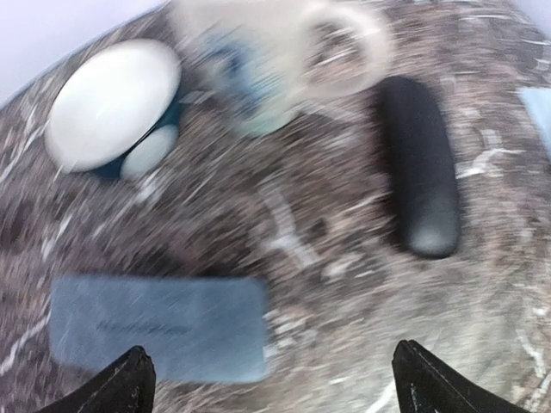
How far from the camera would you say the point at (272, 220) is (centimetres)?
Approx. 22.0 cm.
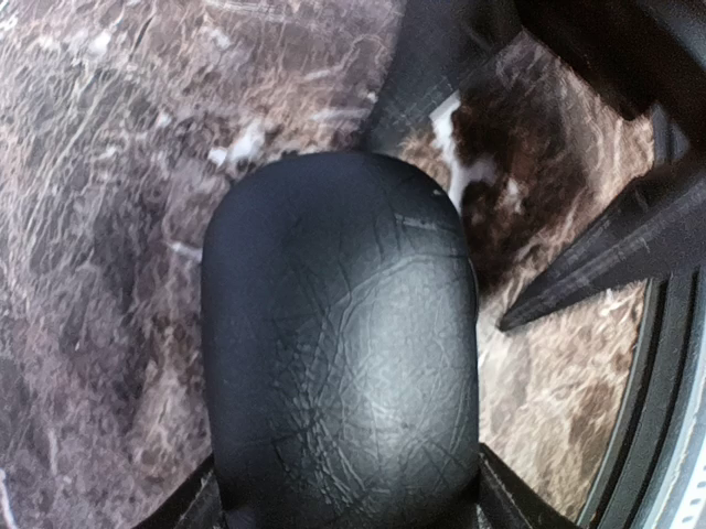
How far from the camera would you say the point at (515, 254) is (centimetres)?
Approx. 12.0 cm.
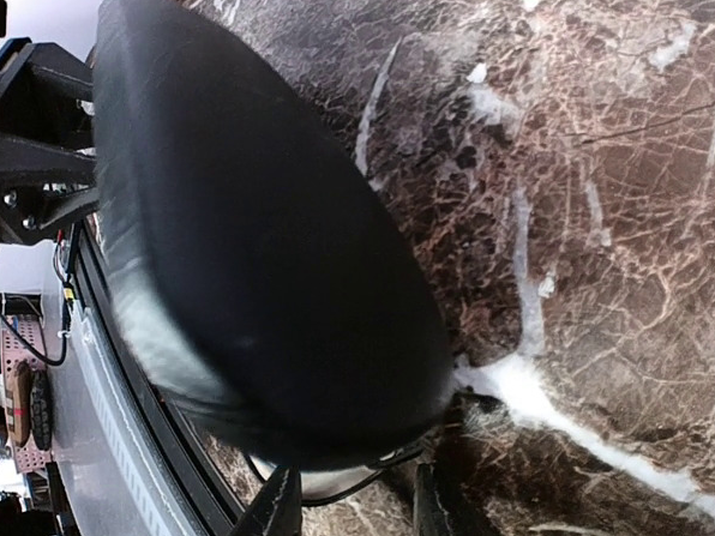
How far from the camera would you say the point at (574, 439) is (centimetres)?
Approx. 7.3 cm.
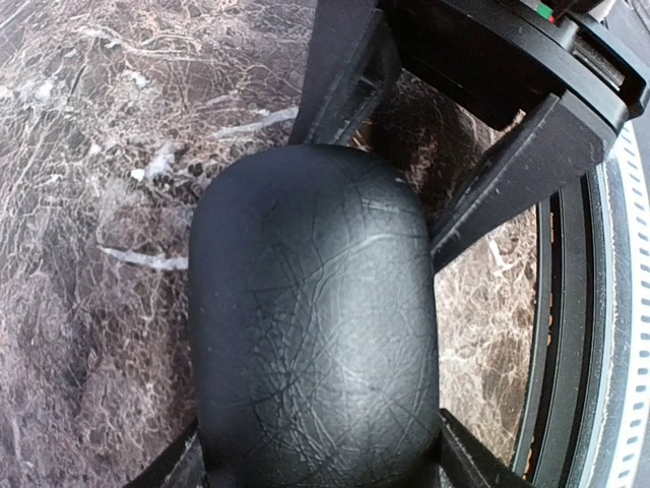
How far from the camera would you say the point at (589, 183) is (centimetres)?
Approx. 16.0 cm.
